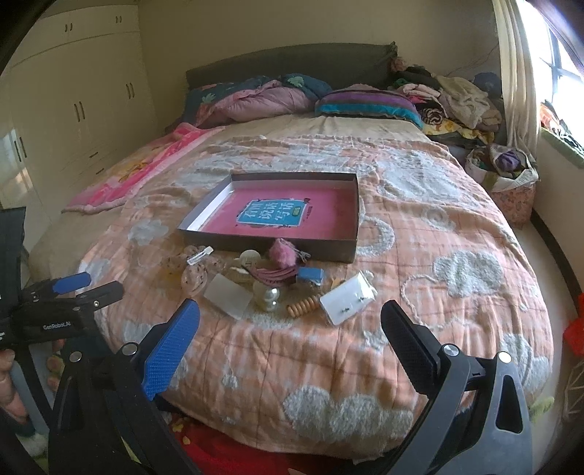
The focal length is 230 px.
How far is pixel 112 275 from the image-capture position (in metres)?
0.353

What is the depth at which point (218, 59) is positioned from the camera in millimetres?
1786

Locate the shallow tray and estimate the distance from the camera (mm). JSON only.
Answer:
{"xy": [204, 216], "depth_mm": 440}

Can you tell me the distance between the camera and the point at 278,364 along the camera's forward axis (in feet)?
0.738

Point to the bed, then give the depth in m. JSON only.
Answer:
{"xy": [456, 234], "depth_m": 0.329}

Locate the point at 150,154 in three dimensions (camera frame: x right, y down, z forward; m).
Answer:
(-0.846, -0.518, 1.090)

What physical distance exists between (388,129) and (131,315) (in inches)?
44.43

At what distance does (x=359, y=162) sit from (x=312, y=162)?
0.134 m

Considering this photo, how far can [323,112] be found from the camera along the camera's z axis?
3.769 feet

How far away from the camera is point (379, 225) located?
36.3 centimetres

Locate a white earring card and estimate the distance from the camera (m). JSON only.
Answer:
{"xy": [347, 300], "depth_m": 0.256}

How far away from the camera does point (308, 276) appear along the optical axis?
26.4 cm

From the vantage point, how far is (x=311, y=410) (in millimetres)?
193

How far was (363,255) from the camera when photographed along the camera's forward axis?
1.050 ft

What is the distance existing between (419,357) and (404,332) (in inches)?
0.66

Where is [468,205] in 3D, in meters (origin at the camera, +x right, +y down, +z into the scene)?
(0.395, -0.075, 0.376)

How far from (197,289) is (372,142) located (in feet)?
2.394

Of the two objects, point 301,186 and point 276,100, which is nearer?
point 301,186

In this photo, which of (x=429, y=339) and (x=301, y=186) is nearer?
(x=429, y=339)

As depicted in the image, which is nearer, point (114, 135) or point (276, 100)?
point (276, 100)
